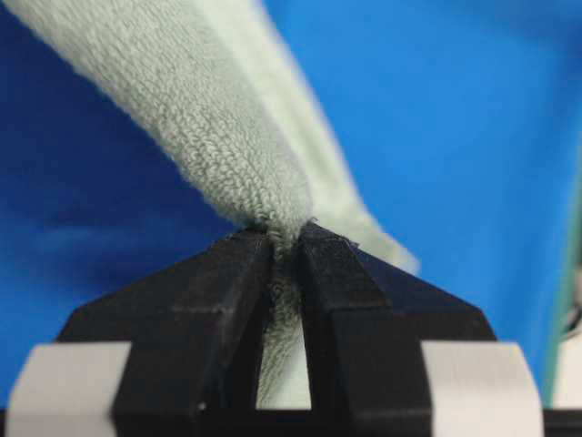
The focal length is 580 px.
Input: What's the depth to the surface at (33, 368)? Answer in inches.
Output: ~3.6 in.
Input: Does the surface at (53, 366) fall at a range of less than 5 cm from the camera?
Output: No.
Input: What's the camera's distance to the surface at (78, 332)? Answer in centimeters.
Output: ~9.6 cm.
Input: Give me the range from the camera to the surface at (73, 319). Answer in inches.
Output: ~3.8 in.
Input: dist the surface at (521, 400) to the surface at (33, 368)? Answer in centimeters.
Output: ~7.5 cm.
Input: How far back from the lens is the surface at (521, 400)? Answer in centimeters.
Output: ~8.6 cm.
